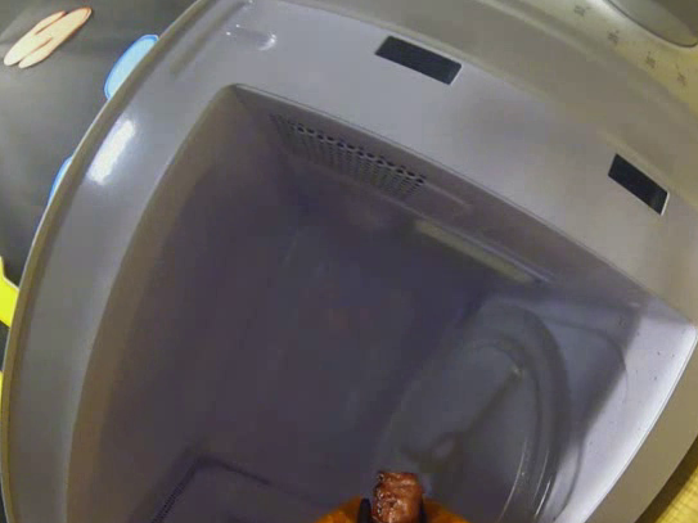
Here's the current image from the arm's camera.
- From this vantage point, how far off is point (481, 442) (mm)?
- 191mm
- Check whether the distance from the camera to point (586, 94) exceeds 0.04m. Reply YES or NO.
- YES
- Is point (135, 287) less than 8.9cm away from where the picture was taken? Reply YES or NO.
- NO
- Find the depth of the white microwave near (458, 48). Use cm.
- 10.0cm
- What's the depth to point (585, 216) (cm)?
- 10.4cm
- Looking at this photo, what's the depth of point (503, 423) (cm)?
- 18.3cm
